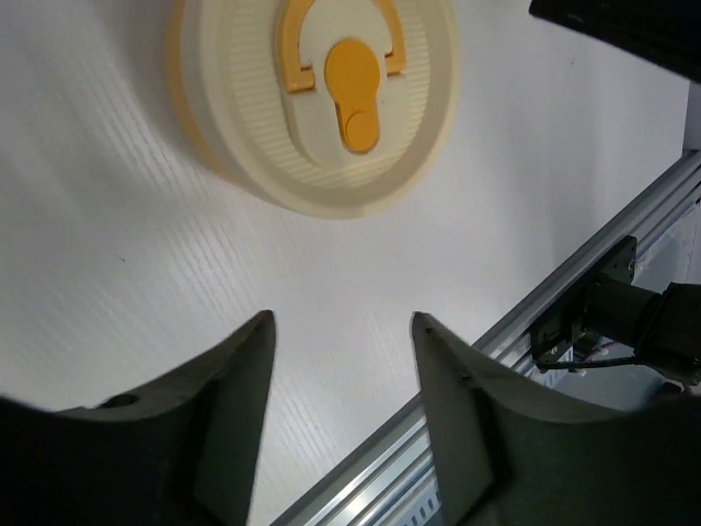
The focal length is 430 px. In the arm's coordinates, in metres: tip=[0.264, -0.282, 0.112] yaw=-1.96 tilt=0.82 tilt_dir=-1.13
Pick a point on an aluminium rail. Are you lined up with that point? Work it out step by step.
Aluminium rail: pixel (560, 278)
Where the gripper would land if it went straight down: (236, 256)
Error right in the image ≈ 0.349 m
Error up in the image ≈ -0.075 m
Image right, in the arm's axes = (cos(yaw), sin(yaw)) = (cos(-1.96), sin(-1.96)) = (-0.379, -0.925)
Image up, in the arm's axes = (-sin(yaw), cos(yaw)) = (0.925, -0.379)
Move = error right × image right + error up × image up = 0.349 × (-0.379, -0.925) + (-0.075) × (0.925, -0.379) = (-0.202, -0.294) m
Target = tip + move = (0.264, -0.282) + (-0.202, -0.294) = (0.062, -0.576) m
Length of the move = √((-0.202)² + (-0.294)²) = 0.357 m
Lined up (within 0.02 m)? 0.357 ≥ 0.02, so no
